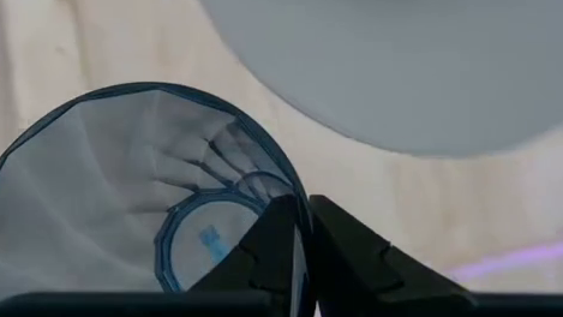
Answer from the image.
point (x=558, y=187) depth (centimetres) = 29
range to point (x=409, y=94) (centimetres) = 28
far object point (x=397, y=216) vs point (x=115, y=259) = point (x=397, y=216)
point (x=517, y=265) or point (x=18, y=119) farther away = point (x=517, y=265)
estimated depth of point (x=427, y=114) (centimetres) = 28
